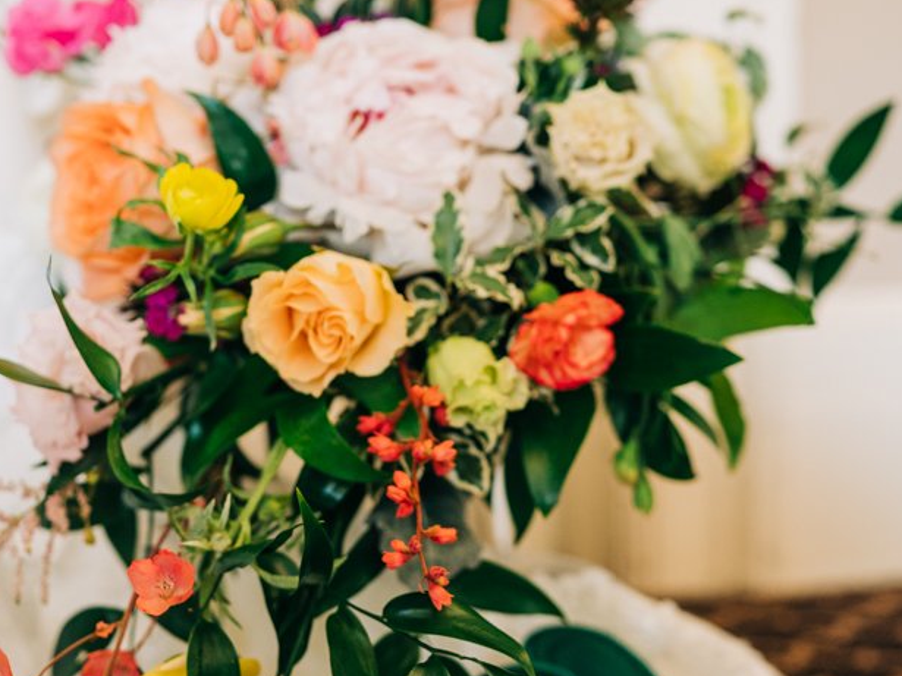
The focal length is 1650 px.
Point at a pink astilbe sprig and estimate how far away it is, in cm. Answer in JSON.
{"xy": [3, 543], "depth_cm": 65.8}
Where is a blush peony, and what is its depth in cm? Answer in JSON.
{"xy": [402, 138], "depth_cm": 66.8}
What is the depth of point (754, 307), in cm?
70.2
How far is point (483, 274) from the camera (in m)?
0.664
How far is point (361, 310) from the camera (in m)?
0.629
